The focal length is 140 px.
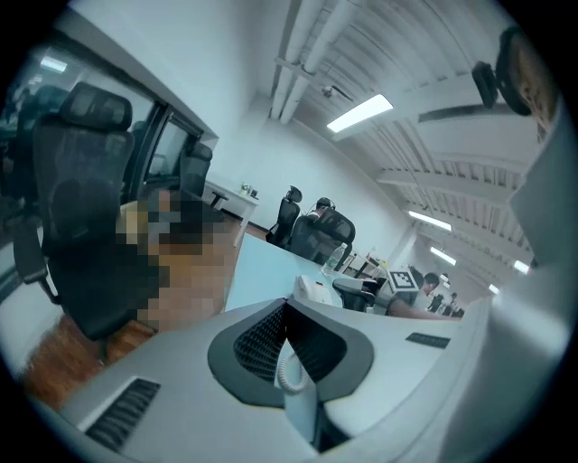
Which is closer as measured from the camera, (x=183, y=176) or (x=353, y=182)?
(x=183, y=176)

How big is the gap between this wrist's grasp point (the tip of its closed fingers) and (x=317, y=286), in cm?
44.2

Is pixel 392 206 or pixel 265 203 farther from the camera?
pixel 392 206

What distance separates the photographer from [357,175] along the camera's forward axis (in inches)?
125.91

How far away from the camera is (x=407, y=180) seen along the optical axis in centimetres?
250.6

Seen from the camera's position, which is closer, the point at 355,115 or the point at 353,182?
the point at 355,115

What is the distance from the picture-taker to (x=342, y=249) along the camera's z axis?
2.607ft

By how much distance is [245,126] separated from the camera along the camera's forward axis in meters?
2.281

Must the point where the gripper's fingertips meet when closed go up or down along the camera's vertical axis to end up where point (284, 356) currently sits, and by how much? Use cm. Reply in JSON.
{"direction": "down", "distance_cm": 24.0}

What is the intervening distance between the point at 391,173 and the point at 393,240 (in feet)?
8.157

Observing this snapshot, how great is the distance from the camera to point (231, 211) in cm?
282.4

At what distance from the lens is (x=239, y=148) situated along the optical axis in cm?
242.0

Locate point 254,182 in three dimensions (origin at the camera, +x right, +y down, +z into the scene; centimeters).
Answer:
(-69.7, -102.2, 271.3)

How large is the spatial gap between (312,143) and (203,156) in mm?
2375

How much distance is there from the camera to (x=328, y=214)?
2.906 feet

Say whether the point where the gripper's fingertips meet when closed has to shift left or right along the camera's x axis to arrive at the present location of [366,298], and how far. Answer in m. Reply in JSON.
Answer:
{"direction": "right", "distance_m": 0.177}

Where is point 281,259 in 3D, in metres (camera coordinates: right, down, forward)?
(-0.033, 0.151, 0.703)

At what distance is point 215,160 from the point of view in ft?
6.743

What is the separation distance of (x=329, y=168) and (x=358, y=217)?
62.96 inches

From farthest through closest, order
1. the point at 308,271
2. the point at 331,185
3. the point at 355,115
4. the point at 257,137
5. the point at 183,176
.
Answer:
the point at 331,185, the point at 257,137, the point at 355,115, the point at 183,176, the point at 308,271

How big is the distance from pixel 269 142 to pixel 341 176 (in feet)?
6.161

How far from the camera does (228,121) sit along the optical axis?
1.728 metres

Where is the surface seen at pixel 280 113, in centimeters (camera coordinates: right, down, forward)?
(-14.4, -235.6, 223.1)

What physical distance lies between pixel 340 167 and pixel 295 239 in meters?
2.951

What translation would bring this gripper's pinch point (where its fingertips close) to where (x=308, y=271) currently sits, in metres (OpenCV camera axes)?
(0.109, 0.177, 0.639)

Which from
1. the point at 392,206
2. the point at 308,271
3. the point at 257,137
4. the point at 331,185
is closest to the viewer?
the point at 308,271

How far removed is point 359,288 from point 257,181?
2825 mm
